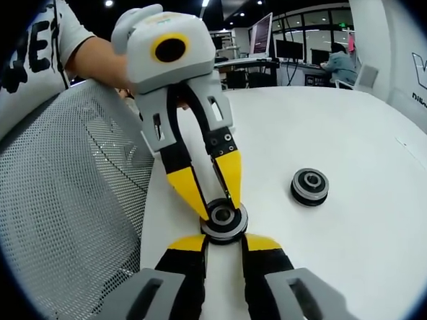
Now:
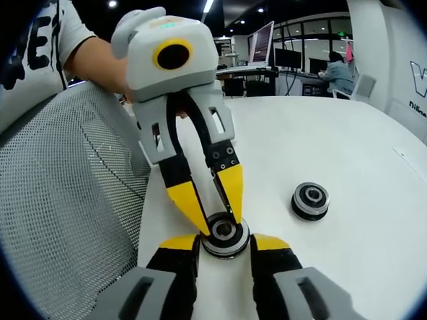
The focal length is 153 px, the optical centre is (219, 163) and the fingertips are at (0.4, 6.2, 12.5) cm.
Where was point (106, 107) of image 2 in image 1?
[108, 103]
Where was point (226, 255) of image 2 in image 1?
[224, 239]
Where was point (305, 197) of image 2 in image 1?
[304, 182]
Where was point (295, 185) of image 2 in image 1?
[294, 171]
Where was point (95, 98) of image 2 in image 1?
[97, 95]
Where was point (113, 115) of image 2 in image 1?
[115, 110]
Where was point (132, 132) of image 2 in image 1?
[134, 126]
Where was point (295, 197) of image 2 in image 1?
[294, 183]
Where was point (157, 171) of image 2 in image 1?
[158, 159]
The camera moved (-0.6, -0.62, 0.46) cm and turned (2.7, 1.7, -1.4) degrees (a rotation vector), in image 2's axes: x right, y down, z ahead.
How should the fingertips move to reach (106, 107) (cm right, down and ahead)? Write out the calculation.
Same point in image 1: (108, 103)
Lens distortion: too large to triangulate
Depth ~ 18.3 cm
Right of the camera ~ -18.0 cm
Down from the camera ~ -9.0 cm
Offset = (right, down, depth) - fingertips = (-18.0, -9.0, 18.3) - (0.4, 6.2, 12.5) = (-18.4, -15.2, 5.8) cm
Would closing now pinch that exact spot? no
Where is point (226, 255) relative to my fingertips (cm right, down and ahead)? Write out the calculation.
Same point in image 1: (224, 239)
Lens distortion: too large to triangulate
Depth ~ 10.5 cm
Right of the camera ~ 0.6 cm
Down from the camera ~ 7.2 cm
Offset = (right, down, depth) - fingertips = (0.6, 7.2, 10.5) - (0.4, 6.2, 12.5) = (0.2, 1.0, -2.0) cm
Would closing now pinch that exact spot? maybe
